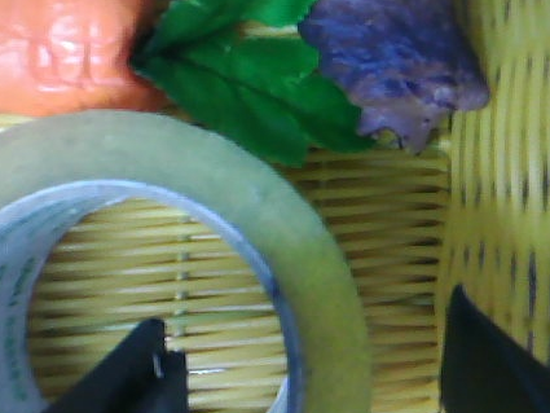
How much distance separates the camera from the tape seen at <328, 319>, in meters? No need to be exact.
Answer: around 0.13 meters
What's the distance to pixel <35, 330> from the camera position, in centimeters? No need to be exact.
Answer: around 18 centimeters
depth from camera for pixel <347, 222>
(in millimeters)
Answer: around 180 millimeters
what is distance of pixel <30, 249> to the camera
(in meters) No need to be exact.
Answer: around 0.17 meters
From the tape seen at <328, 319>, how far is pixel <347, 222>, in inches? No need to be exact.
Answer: around 2 inches
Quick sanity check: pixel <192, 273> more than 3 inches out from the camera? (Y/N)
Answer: Y
